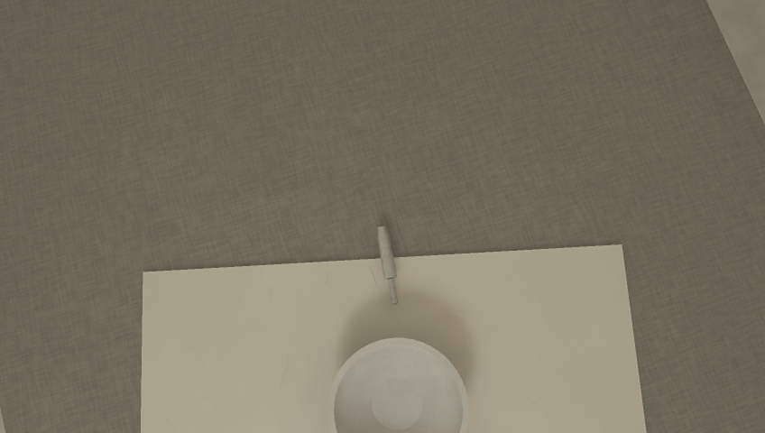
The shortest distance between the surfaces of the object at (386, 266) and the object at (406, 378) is 3.0 centimetres.
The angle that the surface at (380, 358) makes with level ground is 49°.
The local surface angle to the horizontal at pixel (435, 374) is 48°.
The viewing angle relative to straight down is 10°.
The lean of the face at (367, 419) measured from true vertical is 51°.
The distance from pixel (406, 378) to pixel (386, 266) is 7.5 centimetres.
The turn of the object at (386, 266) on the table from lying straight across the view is 80°.
